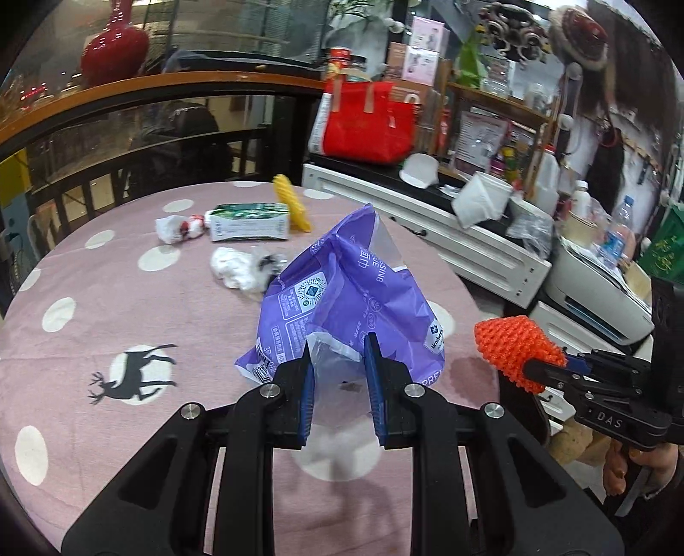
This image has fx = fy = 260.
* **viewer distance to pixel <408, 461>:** 16 cm
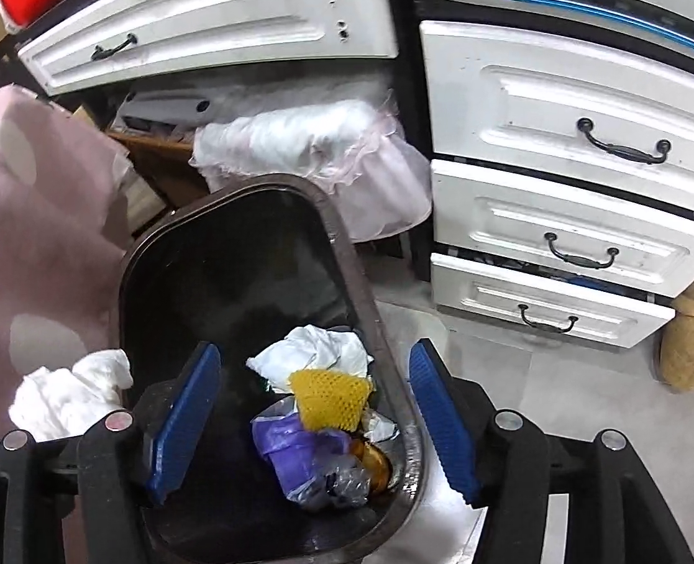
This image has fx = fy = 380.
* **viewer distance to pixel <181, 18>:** 33 cm
